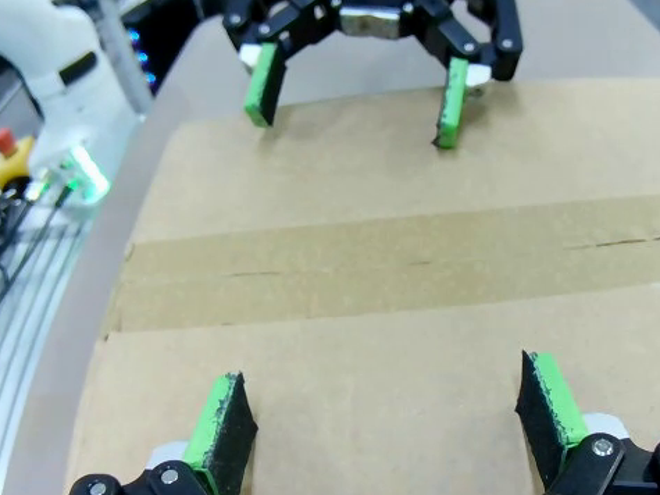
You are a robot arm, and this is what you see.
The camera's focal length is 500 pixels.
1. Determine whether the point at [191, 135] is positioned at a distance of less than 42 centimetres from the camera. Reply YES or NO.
YES
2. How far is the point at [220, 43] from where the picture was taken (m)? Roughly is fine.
0.58 metres
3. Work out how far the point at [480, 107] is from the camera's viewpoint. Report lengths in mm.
245 millimetres
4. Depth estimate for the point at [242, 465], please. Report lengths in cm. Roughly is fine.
13 centimetres
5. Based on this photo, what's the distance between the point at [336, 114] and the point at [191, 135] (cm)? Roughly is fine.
8 centimetres
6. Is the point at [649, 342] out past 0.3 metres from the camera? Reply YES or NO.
NO
